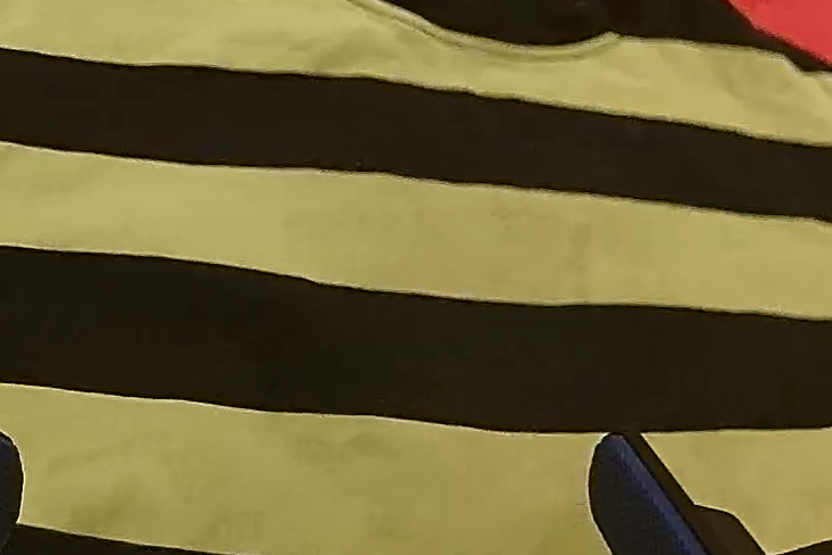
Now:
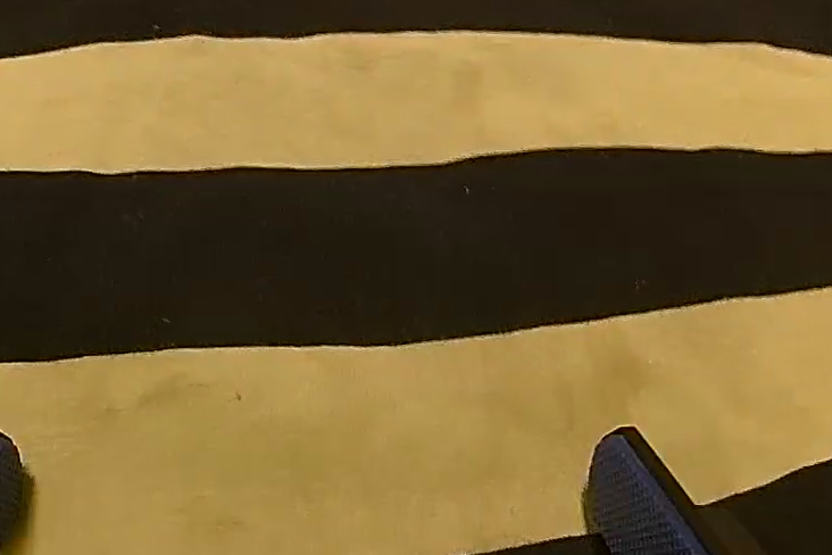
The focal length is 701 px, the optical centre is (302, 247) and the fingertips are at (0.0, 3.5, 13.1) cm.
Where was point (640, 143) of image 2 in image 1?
[695, 304]
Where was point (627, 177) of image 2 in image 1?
[680, 330]
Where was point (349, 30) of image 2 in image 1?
[498, 183]
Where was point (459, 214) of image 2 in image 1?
[558, 346]
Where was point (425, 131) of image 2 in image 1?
[544, 278]
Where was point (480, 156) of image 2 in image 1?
[579, 304]
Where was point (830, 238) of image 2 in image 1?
[821, 390]
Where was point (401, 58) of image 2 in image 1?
[534, 213]
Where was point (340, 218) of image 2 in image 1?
[476, 338]
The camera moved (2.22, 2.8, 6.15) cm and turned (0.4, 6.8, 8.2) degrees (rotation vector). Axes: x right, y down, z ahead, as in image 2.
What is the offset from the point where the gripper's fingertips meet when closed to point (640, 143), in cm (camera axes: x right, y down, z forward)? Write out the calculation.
Same point in image 1: (695, 304)
Lens distortion: too large to triangulate
Depth ≈ 15.2 cm
Right of the camera ≈ 8.1 cm
Down from the camera ≈ -2.5 cm
From the fingertips = (right, down, depth) - fingertips = (8.1, -2.5, 15.2) - (0.0, 3.5, 13.1) = (8.1, -6.0, 2.1) cm
Between the fingers? no
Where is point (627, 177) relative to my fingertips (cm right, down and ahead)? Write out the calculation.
Same point in image 1: (680, 330)
Lens distortion: too large to triangulate
Depth ≈ 14.7 cm
Right of the camera ≈ 7.4 cm
Down from the camera ≈ -1.6 cm
From the fingertips = (right, down, depth) - fingertips = (7.4, -1.6, 14.7) - (0.0, 3.5, 13.1) = (7.4, -5.1, 1.6) cm
Between the fingers? no
